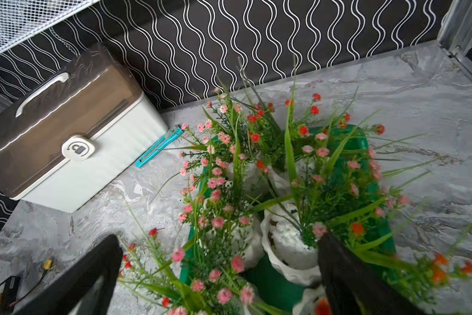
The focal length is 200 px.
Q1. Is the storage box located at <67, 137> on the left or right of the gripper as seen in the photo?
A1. Left.

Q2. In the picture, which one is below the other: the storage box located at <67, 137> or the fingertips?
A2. The fingertips.

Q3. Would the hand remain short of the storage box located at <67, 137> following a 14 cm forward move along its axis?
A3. Yes.

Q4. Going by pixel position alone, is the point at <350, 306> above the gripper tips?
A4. No.

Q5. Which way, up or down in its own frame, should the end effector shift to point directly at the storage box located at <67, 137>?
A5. Down.

